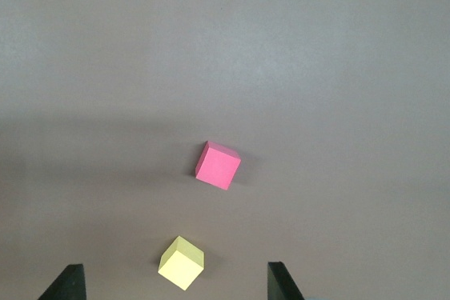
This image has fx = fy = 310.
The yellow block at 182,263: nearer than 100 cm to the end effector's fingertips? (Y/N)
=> Y
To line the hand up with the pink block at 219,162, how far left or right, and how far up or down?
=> 5.2 cm to the right; 0.6 cm up
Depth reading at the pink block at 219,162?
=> 52.5 cm
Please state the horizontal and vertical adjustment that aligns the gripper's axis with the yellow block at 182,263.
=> 1.3 cm to the left; 18.6 cm down
